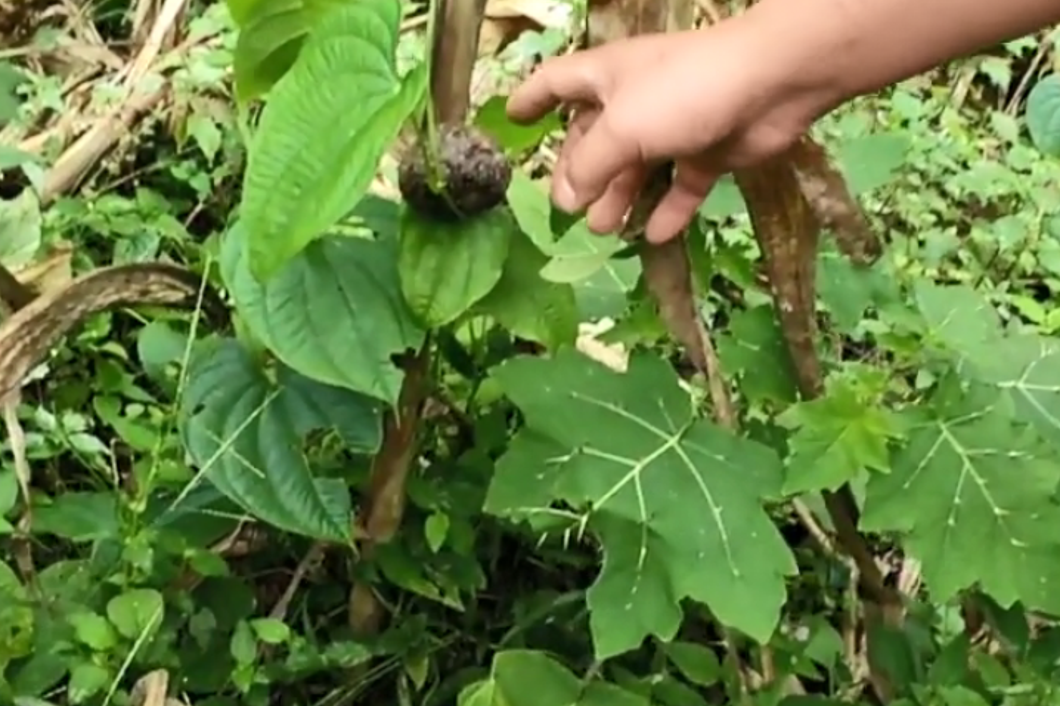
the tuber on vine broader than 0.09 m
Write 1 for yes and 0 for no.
0
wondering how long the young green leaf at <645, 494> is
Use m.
0.167
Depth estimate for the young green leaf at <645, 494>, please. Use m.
1.074
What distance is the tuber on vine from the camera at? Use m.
1.082
